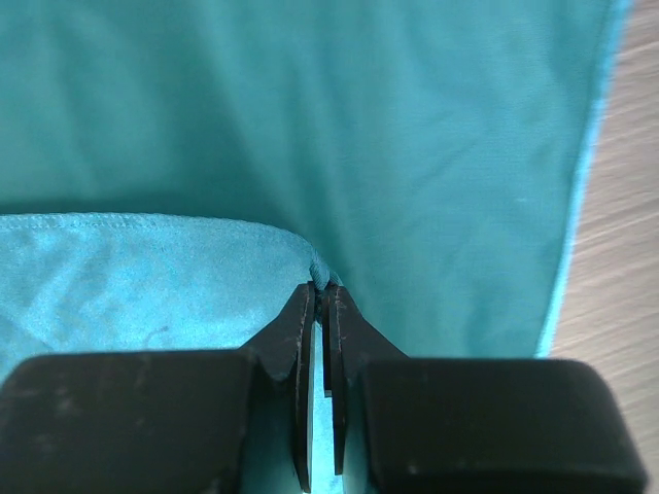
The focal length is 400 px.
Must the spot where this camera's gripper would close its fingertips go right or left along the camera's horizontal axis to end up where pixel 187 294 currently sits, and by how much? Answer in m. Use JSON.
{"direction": "left", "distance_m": 0.059}

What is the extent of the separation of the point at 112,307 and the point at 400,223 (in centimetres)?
13.5

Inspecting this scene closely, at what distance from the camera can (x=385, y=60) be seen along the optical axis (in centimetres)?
16.9

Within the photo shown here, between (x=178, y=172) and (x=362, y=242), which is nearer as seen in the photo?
(x=178, y=172)

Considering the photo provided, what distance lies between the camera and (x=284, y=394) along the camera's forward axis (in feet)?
0.211

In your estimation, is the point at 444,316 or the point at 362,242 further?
the point at 444,316

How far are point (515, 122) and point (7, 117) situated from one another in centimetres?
21.3

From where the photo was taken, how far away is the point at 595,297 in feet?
0.778

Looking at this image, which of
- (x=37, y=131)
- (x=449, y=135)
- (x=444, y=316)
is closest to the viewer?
(x=37, y=131)

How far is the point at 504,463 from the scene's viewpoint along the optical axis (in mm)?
29

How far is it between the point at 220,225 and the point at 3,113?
0.090 metres

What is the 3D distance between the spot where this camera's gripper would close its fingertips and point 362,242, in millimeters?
54

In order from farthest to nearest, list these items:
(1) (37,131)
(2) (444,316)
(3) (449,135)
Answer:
(2) (444,316), (3) (449,135), (1) (37,131)

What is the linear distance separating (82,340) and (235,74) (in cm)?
13.2

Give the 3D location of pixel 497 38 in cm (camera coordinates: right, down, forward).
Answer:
(7.3, -9.1, 17.4)

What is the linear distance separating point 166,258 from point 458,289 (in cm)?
14.6

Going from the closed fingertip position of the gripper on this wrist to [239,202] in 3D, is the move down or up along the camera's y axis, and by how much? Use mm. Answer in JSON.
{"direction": "up", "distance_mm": 38}

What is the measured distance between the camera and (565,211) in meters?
0.211

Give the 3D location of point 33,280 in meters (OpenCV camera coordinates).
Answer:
(-0.125, 0.014, 0.167)

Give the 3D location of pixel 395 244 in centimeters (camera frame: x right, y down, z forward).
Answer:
(3.2, -0.1, 20.0)

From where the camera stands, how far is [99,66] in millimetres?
151

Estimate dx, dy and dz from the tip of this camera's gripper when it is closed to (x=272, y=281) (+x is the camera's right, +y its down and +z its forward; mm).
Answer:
(-22, -3, 24)

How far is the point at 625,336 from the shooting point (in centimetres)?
25.3

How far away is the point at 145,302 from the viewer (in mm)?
174

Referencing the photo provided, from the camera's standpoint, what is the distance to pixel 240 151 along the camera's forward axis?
17.1 centimetres

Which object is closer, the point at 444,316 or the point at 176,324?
the point at 176,324
